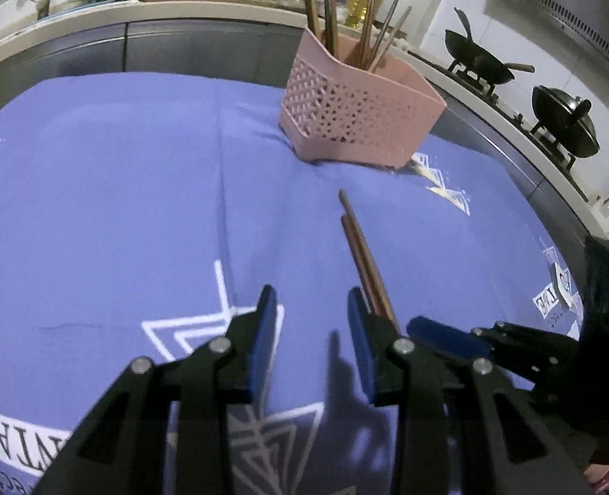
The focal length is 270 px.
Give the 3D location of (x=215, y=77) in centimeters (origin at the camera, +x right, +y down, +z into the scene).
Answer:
(-23.7, -44.4, 57.2)

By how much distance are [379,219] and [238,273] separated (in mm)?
140

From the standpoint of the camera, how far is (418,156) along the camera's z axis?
0.369 m

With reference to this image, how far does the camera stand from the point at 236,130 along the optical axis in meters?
0.248

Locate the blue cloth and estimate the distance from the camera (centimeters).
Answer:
(112, 202), 15.5 centimeters

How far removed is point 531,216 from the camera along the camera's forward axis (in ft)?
1.436

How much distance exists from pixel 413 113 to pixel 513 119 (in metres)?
0.665

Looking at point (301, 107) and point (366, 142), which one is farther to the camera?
point (366, 142)

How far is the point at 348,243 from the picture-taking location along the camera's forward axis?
207 mm

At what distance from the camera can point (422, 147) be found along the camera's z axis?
40.7cm

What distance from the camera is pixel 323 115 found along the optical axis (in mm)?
212

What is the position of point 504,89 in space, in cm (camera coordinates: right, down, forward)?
(90.0, -69.8, 78.5)

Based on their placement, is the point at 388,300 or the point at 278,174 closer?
the point at 388,300

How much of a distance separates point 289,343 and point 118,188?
164mm

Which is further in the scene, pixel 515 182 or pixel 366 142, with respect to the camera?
pixel 515 182

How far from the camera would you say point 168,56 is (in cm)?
44.4

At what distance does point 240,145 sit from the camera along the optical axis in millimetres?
235

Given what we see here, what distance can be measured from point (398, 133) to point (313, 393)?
25.9cm
